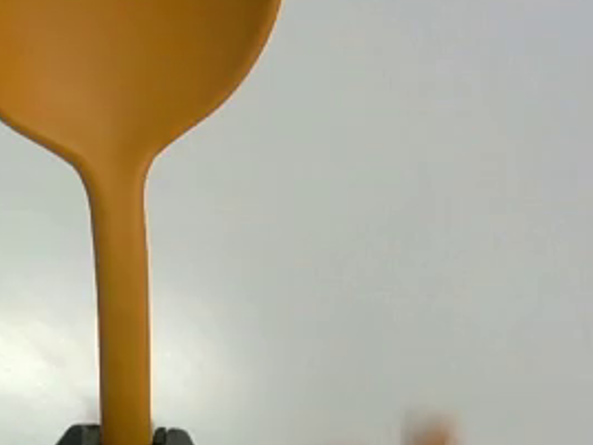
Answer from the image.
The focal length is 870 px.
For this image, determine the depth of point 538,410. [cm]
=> around 48.3cm
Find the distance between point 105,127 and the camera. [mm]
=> around 137mm
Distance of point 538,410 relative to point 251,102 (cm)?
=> around 23.4cm
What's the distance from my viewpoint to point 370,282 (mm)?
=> around 424mm
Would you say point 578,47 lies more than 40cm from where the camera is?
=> yes
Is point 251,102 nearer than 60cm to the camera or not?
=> yes
